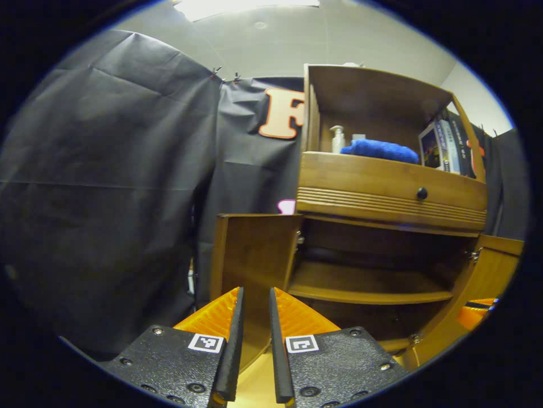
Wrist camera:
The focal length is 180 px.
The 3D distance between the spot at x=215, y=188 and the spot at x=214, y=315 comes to 65.4 cm.
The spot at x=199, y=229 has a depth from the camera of 67.5 cm.
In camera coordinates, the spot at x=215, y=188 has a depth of 69.6 cm.
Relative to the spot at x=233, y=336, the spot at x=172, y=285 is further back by 52.5 cm.
